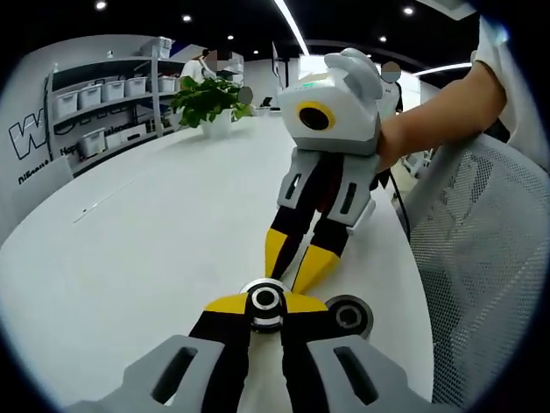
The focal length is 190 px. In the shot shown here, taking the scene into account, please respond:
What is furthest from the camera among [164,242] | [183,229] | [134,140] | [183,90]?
[134,140]

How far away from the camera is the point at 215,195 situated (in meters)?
0.291

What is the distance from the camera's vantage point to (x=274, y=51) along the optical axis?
149.6cm

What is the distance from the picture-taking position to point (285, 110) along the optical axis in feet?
0.406

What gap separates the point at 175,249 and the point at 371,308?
8.14 inches

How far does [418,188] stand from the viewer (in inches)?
9.06

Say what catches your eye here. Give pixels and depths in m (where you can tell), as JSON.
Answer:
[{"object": "grey mesh chair", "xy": [469, 242]}, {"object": "potted plant", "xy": [208, 100], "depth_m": 0.642}, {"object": "wheel", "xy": [265, 299], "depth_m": 0.124}]

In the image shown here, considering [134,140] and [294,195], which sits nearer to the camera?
[294,195]

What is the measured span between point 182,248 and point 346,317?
0.176 meters

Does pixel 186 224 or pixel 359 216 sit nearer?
pixel 359 216

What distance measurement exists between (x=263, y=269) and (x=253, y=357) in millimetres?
84

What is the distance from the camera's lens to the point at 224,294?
0.141 m

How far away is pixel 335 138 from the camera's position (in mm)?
130

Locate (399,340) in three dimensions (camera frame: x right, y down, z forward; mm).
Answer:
(100, 106, 93)

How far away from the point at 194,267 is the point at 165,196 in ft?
0.621

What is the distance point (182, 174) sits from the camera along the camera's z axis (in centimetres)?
37.8

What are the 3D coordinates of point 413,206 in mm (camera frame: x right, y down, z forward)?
(216, -1, 230)

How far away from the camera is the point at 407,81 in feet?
11.954
